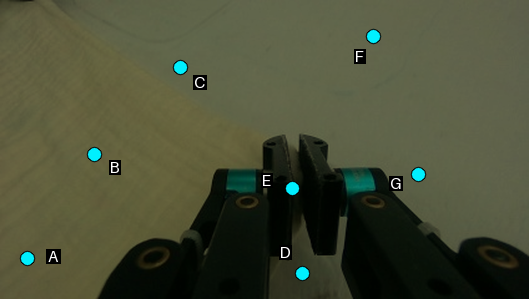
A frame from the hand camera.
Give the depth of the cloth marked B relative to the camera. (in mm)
143 millimeters
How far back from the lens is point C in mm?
171 millimeters
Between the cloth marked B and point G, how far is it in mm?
159 millimeters
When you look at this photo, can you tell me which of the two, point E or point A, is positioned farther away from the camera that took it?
point A
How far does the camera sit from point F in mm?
166 millimeters
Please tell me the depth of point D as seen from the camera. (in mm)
102 millimeters
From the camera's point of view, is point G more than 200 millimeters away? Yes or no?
no
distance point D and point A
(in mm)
118 millimeters
